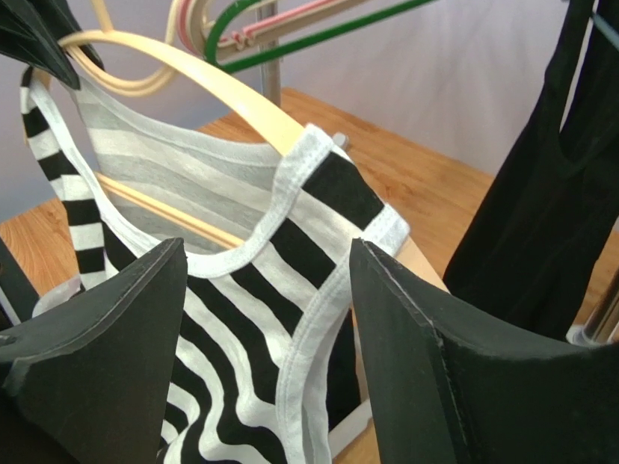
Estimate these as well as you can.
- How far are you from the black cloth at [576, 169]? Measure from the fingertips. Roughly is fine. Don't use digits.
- thirty-four centimetres
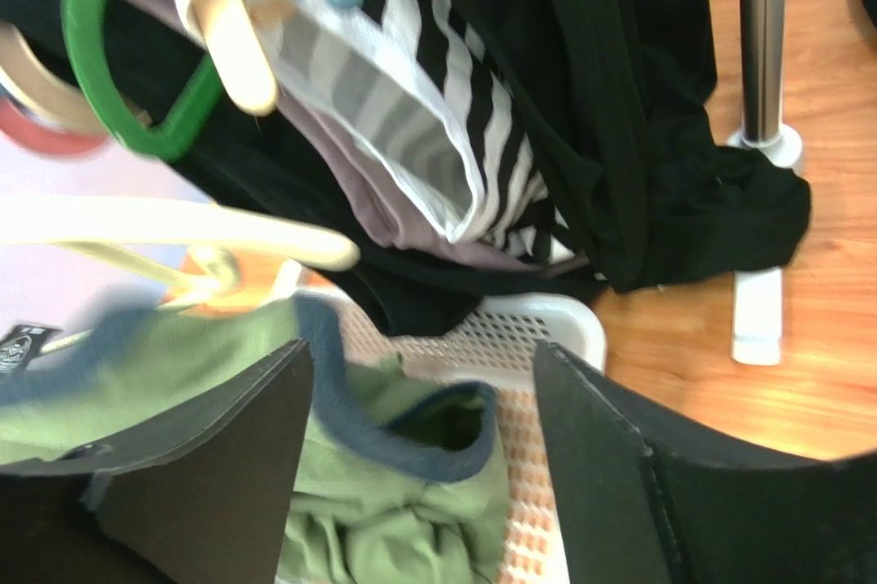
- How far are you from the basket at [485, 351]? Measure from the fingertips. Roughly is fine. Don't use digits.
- thirty-two centimetres
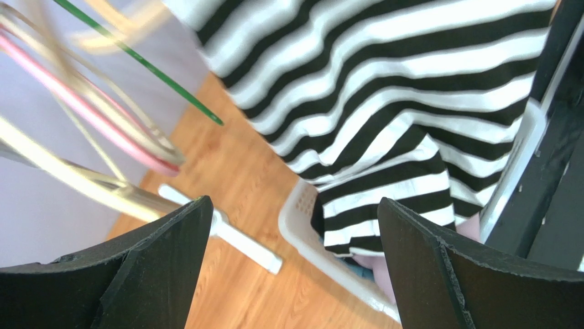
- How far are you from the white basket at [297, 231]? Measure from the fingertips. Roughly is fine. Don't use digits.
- thirty-four centimetres
